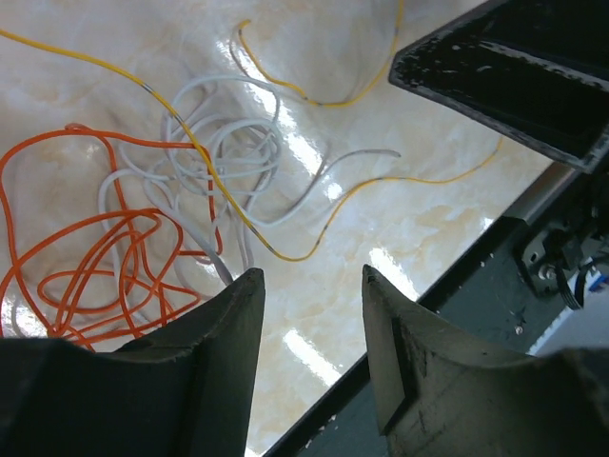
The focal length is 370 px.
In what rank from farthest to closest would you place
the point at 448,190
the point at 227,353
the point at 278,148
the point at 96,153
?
the point at 448,190
the point at 278,148
the point at 96,153
the point at 227,353

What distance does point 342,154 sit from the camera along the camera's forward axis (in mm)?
207

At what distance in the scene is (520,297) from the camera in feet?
0.99

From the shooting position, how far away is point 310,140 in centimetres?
19.7

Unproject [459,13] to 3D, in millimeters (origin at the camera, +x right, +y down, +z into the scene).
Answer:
(87, -126, 215)

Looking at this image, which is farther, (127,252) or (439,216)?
(439,216)

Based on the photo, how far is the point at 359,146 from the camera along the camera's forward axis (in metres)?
0.21

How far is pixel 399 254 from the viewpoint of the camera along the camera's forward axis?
243 millimetres

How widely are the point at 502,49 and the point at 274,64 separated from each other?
0.330ft

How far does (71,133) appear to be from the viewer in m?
0.15

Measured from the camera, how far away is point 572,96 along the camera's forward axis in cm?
11.7

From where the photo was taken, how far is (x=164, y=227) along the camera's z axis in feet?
0.58

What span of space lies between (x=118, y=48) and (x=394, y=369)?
6.29 inches

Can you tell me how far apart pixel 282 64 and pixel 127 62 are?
6.9 centimetres

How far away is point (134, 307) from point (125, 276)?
1.7cm

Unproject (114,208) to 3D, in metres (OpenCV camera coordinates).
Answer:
(-0.088, -0.009, 0.166)

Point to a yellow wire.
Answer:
(289,258)

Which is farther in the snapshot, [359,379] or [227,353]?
[359,379]
